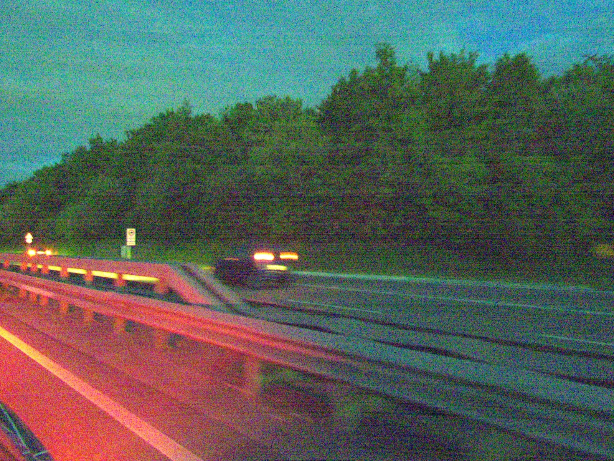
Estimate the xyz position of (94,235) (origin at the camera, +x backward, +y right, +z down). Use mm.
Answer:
(-52353, -28738, 670)

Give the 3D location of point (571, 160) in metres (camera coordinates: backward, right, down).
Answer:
(-19.33, 13.52, -3.50)

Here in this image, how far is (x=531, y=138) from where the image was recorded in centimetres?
2340

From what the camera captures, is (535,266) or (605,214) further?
(605,214)

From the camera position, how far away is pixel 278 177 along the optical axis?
986 inches

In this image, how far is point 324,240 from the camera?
25.6 metres

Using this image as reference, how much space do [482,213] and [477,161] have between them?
3.04m

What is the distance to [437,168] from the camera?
830 inches

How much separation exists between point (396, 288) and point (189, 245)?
86.0ft

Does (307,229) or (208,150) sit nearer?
(307,229)

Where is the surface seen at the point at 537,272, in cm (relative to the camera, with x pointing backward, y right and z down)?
(-1748, 1066, 186)

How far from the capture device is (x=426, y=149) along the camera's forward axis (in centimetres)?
2371

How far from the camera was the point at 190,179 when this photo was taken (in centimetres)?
3477

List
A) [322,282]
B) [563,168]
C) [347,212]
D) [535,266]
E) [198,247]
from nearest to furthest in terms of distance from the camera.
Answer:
1. [322,282]
2. [535,266]
3. [563,168]
4. [347,212]
5. [198,247]

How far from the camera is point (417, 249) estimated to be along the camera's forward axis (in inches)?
846

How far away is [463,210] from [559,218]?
187 inches

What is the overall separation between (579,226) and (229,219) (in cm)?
2394

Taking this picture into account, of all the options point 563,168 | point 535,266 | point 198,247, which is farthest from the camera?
point 198,247

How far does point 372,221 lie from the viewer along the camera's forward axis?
23.5 meters

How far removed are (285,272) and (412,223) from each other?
1200 cm

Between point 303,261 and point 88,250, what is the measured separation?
4651 cm

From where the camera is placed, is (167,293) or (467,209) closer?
(167,293)

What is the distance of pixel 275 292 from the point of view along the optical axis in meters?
11.9
